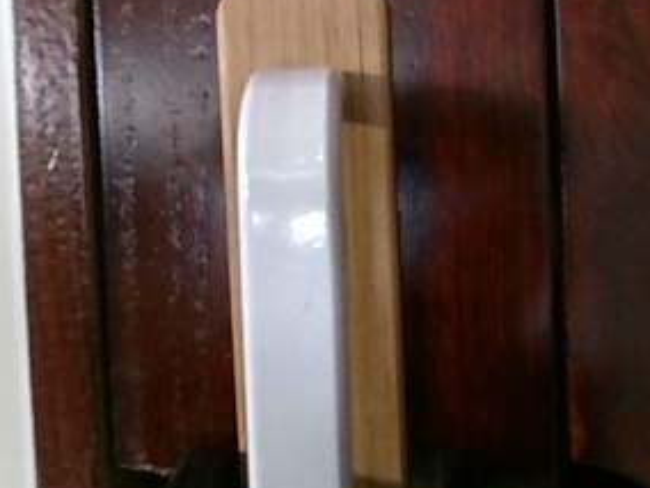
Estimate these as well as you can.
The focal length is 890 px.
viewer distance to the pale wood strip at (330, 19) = 149mm
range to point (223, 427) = 165mm
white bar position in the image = (294, 386)
